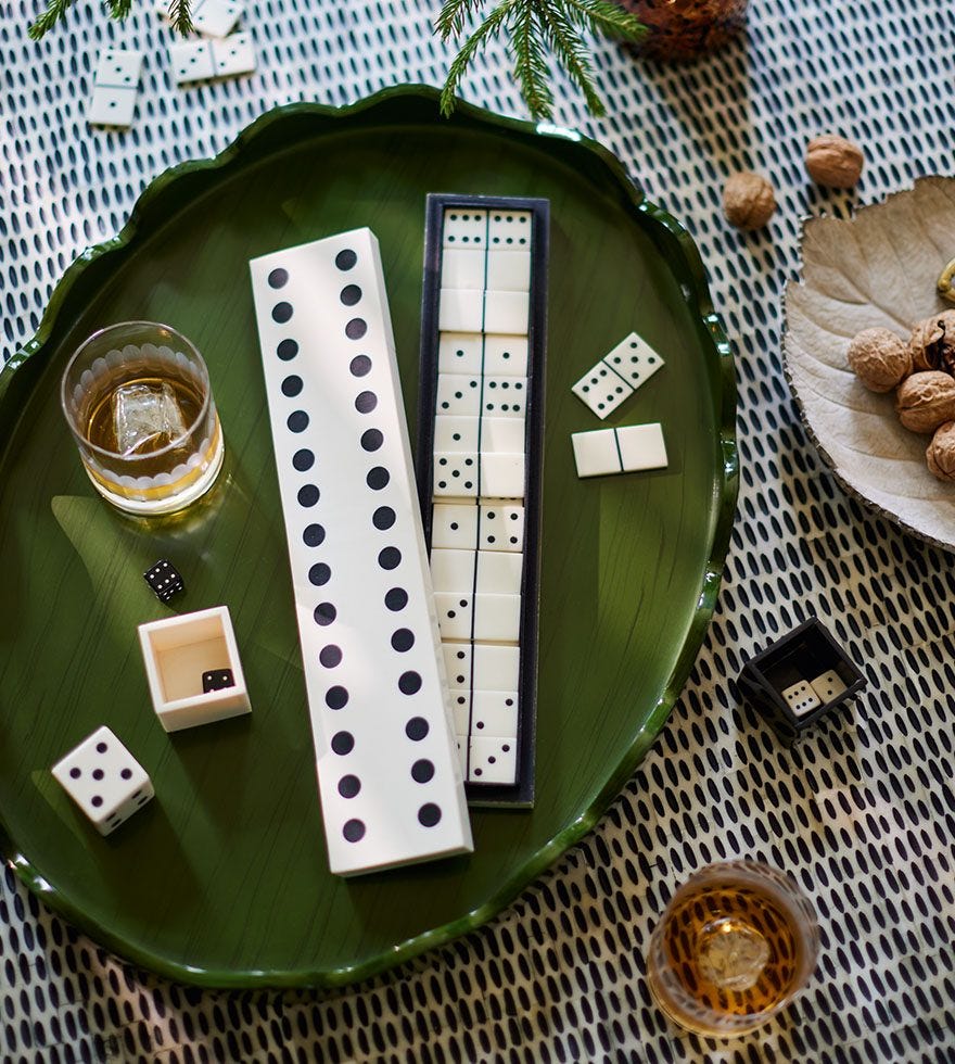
direct distance the navy blue domino box at (530,458)–pixel (277,84) (millimetres):
335
depth to the white die at (104,780) (millimetres):
984
depth diff pixel (277,84) - the glass of amber liquid at (143,417) (millimetres):
174
lens-to-navy blue domino box at (530,458) distance (millimetres):
1055
